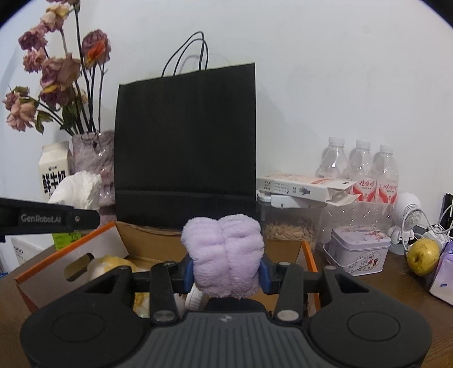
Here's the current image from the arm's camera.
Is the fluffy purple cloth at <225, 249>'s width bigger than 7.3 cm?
nope
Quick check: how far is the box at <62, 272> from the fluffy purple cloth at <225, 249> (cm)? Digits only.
25.6
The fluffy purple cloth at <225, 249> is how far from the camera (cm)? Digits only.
12.2
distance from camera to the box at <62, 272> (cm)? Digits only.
21.4
